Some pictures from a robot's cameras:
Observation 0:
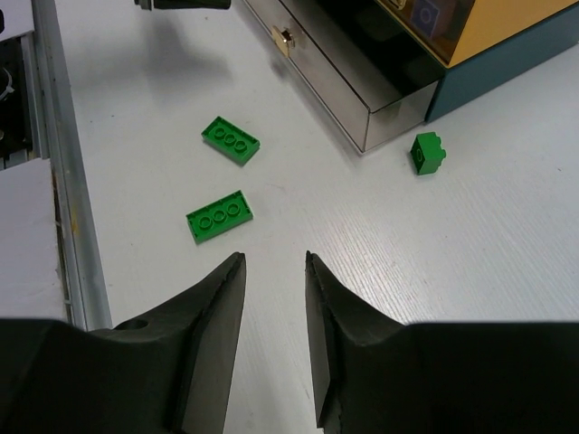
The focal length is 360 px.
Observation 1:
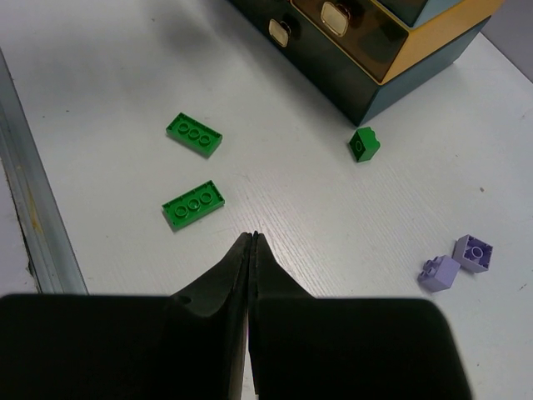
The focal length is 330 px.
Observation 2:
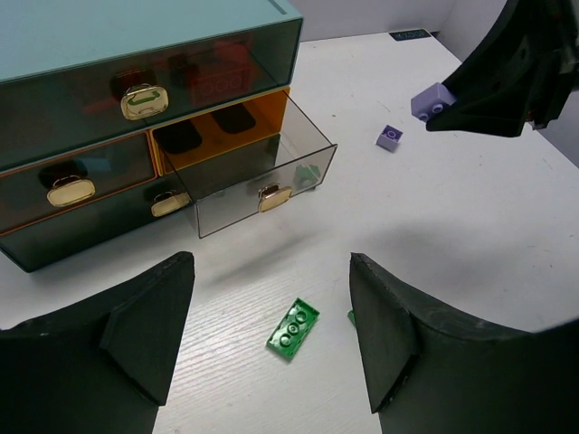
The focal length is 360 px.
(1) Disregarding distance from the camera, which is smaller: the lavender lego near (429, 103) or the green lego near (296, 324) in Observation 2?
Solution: The lavender lego
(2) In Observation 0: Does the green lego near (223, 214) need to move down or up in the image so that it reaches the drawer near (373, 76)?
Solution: Up
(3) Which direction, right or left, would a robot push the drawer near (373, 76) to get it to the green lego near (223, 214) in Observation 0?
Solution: Left
